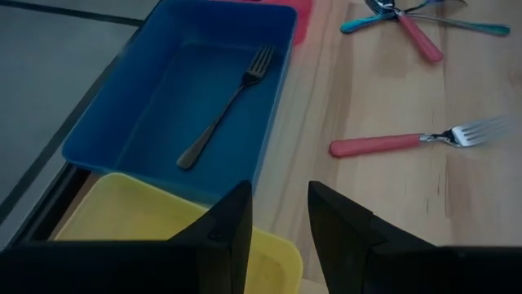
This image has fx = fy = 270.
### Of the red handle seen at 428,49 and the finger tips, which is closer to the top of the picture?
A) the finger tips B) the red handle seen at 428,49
B)

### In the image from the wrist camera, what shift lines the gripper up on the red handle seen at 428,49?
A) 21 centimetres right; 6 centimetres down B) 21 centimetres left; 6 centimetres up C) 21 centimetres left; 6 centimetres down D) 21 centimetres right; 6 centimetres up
D)

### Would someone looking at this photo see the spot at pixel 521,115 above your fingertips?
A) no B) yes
B)

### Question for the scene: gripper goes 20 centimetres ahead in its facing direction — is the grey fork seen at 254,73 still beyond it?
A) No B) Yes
B)

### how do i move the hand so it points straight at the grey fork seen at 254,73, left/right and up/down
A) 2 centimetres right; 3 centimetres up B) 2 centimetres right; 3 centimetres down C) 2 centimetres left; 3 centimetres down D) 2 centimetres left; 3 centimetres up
D)

